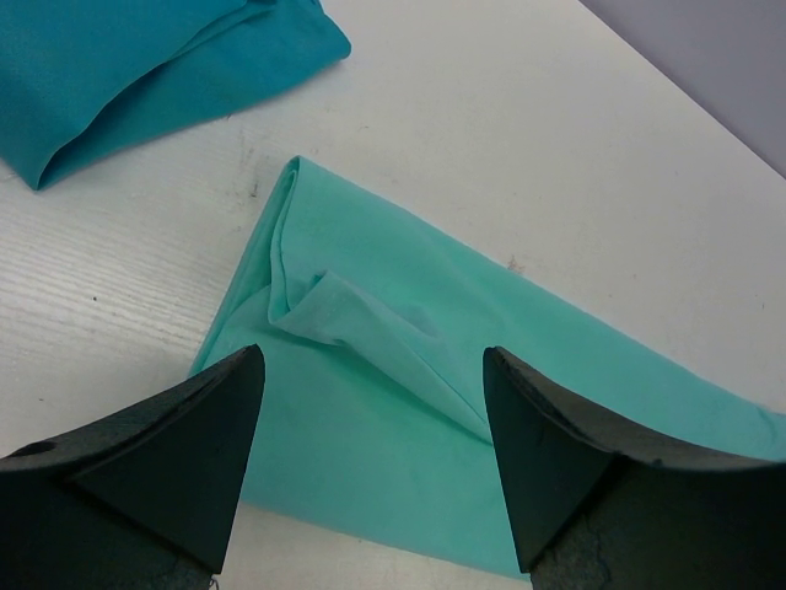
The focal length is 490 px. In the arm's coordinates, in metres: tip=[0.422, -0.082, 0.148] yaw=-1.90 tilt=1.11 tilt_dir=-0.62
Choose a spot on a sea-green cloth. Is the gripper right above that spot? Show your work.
Sea-green cloth: at (372, 314)
Spot straight below the gripper: (264, 361)
Offset right in the image: about 0.053 m
Offset up in the image: about 0.028 m
Image right, in the arm's axes = (cos(yaw), sin(yaw)) = (cos(-1.90), sin(-1.90)) = (-0.323, -0.946)
Image up, in the arm's axes = (-sin(yaw), cos(yaw)) = (0.946, -0.323)
Move = offset right * image right + offset up * image up = 0.053 * (-0.323, -0.946) + 0.028 * (0.946, -0.323) = (0.009, -0.059) m
Goal = tip + move = (0.422, -0.082) + (0.009, -0.059) = (0.431, -0.141) m
Length of the move = sqrt(0.009^2 + (-0.059)^2) = 0.060 m
Lined up (within 0.02 m)? 0.060 >= 0.02, so no
